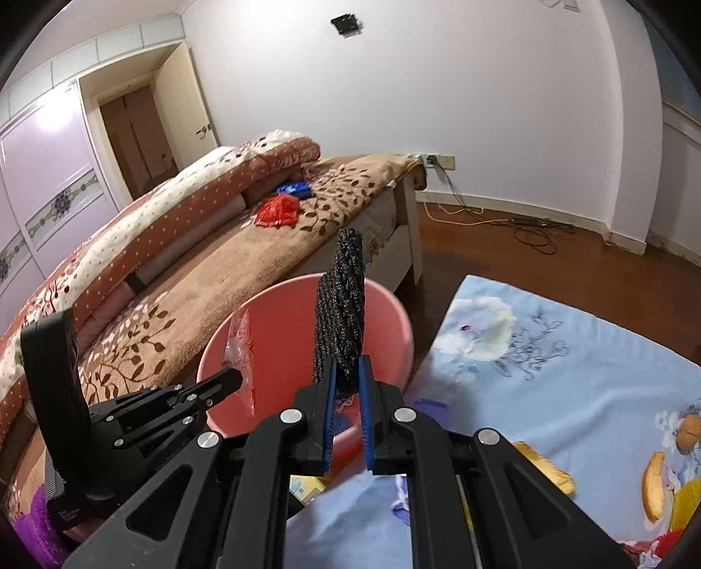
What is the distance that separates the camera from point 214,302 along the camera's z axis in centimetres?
38.7

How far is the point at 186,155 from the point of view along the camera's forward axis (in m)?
2.388

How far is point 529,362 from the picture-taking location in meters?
0.212

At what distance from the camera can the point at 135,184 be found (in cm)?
227.1

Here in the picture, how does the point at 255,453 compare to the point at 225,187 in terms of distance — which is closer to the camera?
the point at 255,453

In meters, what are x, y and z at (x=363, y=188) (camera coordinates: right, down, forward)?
(0.038, -0.273, 0.639)

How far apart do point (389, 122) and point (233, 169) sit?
1.240 m

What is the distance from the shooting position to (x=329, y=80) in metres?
1.321

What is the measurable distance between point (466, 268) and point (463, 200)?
1.978ft

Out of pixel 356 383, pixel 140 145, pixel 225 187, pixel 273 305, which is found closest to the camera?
pixel 356 383

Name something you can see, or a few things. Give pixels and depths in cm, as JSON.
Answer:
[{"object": "pink bucket", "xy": [394, 324], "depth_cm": 26.0}, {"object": "wrapper", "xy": [241, 350], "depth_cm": 20.6}, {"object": "blue flowered tablecloth", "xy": [570, 350], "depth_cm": 19.6}]

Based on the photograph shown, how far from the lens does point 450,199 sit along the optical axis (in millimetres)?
1499

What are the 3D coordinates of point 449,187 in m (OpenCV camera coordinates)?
(0.613, -0.669, 1.467)

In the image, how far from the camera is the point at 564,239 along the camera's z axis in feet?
3.492

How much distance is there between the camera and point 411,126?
1.333 metres

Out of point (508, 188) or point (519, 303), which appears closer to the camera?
point (519, 303)

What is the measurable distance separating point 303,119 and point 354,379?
80.24 inches
